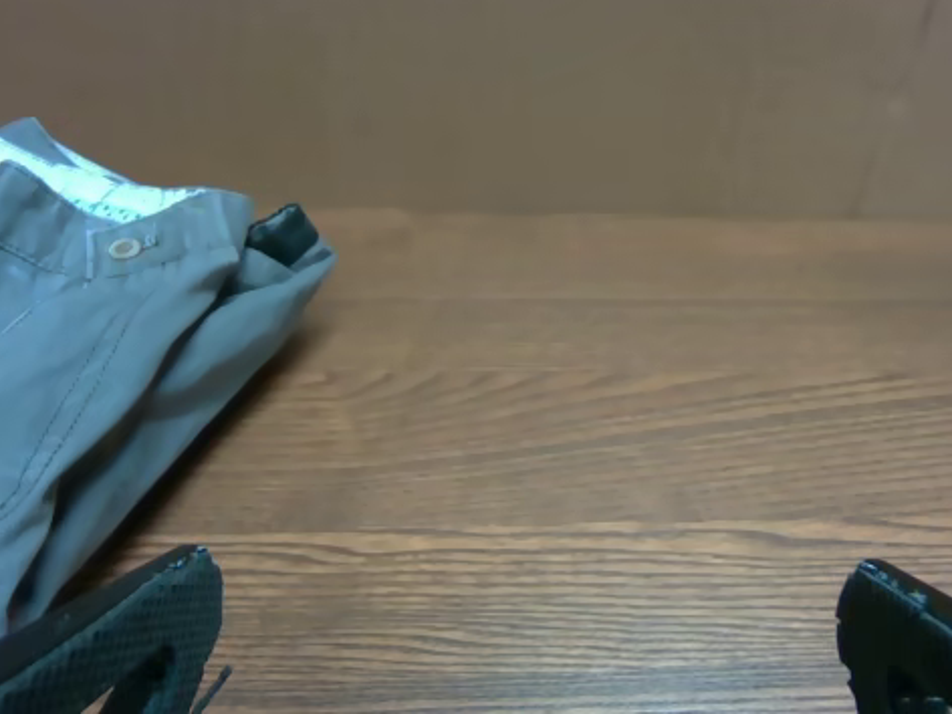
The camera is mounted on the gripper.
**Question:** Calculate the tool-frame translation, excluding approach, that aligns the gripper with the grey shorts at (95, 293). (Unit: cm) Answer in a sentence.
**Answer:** To line the gripper up with the grey shorts at (95, 293) in its own frame, it should move 18.9 centimetres to the left and 2.8 centimetres down.

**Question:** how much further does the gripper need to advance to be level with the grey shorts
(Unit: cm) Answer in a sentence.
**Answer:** Along the tool axis, the grey shorts sit beyond the tool tip by 19.1 centimetres.

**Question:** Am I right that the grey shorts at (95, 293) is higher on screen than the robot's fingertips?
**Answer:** Yes.

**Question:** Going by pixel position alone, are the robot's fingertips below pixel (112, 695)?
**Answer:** No.

